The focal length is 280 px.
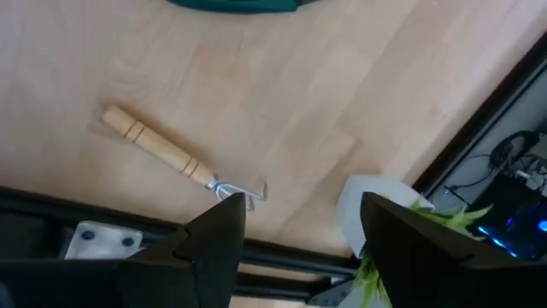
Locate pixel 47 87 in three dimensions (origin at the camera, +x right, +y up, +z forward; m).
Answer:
(-0.156, 0.047, 0.186)

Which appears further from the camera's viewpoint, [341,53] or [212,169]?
[212,169]

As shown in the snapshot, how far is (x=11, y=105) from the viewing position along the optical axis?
0.610 feet

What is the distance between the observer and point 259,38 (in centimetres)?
20.9

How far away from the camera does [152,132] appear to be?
0.22 metres

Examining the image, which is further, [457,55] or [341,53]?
[457,55]

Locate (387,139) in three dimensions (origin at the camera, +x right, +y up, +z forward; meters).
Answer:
(0.124, 0.018, 0.300)

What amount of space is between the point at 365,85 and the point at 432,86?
0.264ft

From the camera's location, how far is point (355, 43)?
0.764 feet

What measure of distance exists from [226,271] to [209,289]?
0.51 inches

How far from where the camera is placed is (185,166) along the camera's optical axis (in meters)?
0.24

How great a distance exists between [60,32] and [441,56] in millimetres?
313

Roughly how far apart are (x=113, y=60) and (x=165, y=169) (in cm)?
9.7

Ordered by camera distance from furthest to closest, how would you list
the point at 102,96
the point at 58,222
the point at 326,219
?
the point at 326,219
the point at 58,222
the point at 102,96

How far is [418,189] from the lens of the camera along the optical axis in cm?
35.0

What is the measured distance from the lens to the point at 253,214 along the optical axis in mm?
301

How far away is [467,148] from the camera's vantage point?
318mm
